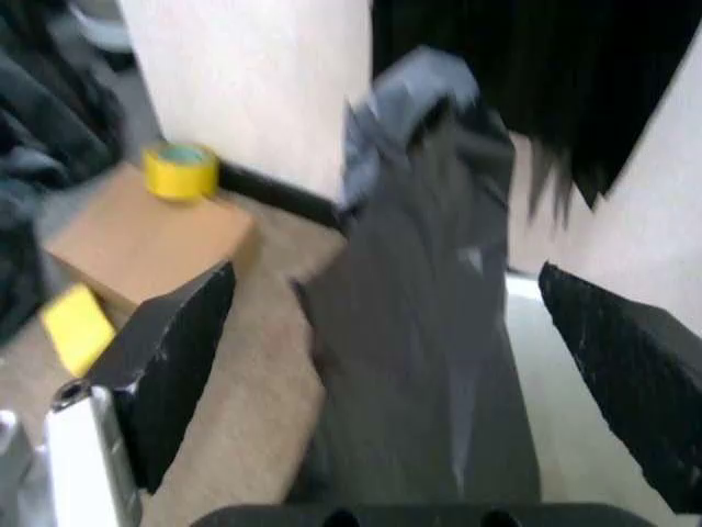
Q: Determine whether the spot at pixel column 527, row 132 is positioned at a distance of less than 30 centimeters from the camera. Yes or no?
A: no
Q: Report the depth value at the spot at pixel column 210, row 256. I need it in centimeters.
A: The camera is 55.4 centimeters from the spot at pixel column 210, row 256.
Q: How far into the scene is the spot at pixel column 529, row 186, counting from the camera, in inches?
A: It's roughly 17.3 inches from the lens.
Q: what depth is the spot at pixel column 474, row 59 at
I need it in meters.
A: Around 0.357 meters.
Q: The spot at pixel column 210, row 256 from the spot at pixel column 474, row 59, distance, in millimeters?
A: Somewhere around 421 millimeters.
